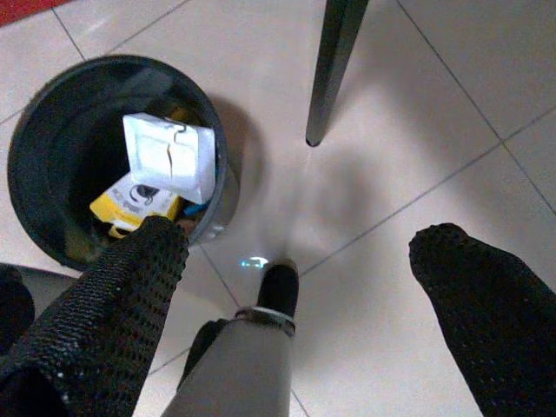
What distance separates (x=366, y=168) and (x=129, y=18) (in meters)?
0.517

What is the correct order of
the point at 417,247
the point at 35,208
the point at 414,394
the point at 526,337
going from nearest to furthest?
the point at 526,337, the point at 417,247, the point at 35,208, the point at 414,394

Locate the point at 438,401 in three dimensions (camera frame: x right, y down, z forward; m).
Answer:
(0.267, 0.325, 0.574)

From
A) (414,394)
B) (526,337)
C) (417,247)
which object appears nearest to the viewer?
(526,337)

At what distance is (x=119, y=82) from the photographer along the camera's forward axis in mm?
434

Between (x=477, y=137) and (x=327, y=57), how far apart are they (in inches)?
15.63

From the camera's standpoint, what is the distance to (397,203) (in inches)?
23.72

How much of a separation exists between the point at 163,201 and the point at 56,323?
0.454 m

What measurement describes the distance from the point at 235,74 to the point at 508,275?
623mm

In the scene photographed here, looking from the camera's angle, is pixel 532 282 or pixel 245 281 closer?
pixel 532 282

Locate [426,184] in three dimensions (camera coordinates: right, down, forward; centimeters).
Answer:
(26.0, -3.5, 60.2)

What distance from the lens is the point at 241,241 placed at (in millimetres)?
615

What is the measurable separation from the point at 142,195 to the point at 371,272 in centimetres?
38.9

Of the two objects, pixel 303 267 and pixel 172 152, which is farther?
pixel 303 267

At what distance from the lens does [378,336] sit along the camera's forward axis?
58.7 centimetres

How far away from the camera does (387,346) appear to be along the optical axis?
0.584 meters

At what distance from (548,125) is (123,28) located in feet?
2.557

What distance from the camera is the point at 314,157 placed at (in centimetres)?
61.4

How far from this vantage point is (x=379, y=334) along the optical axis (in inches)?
23.10

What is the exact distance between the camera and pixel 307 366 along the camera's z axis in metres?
0.589

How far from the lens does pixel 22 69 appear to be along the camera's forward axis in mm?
655

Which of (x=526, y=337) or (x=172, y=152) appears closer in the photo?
(x=526, y=337)

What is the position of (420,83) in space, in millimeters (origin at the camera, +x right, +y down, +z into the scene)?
(253, -212, 611)
